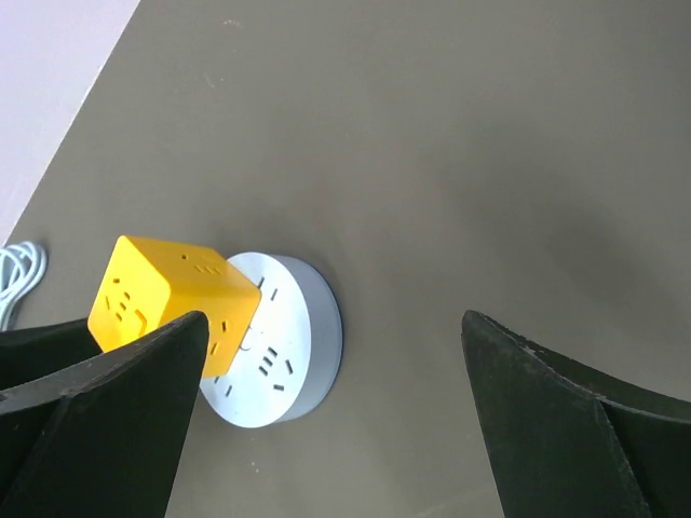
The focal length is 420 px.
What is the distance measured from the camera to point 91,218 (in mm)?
457

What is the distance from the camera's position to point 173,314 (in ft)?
0.657

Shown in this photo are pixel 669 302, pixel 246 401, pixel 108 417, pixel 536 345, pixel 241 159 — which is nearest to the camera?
pixel 108 417

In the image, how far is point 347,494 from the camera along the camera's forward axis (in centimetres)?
22.8

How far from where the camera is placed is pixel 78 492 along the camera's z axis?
0.249 feet

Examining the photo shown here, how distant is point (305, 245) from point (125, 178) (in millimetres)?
258

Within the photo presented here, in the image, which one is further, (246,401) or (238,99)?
(238,99)

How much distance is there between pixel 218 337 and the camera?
22.8 cm

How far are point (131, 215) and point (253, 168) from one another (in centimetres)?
17.4

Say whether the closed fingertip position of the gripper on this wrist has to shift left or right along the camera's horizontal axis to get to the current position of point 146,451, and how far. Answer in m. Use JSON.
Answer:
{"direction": "left", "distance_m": 0.045}

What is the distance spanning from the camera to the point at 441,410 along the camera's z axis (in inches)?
7.94

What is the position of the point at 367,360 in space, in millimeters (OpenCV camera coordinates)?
(12, 53, 229)

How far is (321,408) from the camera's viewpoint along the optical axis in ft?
0.802

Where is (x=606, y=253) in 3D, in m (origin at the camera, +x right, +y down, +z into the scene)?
(0.104, -0.004, 0.168)

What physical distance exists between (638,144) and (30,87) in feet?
1.879

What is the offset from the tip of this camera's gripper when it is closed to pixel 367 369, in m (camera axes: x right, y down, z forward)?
(0.016, 0.038, 0.080)

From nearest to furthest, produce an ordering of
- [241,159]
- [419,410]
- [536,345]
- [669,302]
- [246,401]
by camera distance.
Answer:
1. [536,345]
2. [669,302]
3. [419,410]
4. [246,401]
5. [241,159]

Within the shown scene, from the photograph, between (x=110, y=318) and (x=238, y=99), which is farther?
(x=238, y=99)

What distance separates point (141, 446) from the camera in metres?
0.100

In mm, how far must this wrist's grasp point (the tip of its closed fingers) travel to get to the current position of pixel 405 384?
84

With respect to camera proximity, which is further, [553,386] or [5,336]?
[5,336]

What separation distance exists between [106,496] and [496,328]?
0.104 meters

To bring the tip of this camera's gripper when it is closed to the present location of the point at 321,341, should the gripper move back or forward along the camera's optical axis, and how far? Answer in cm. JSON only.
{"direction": "forward", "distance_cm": 7.5}

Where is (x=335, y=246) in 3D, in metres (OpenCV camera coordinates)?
(-0.006, -0.009, 0.251)

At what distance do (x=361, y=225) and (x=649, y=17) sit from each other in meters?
0.155

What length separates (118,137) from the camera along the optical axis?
0.438 m

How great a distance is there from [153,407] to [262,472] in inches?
7.38
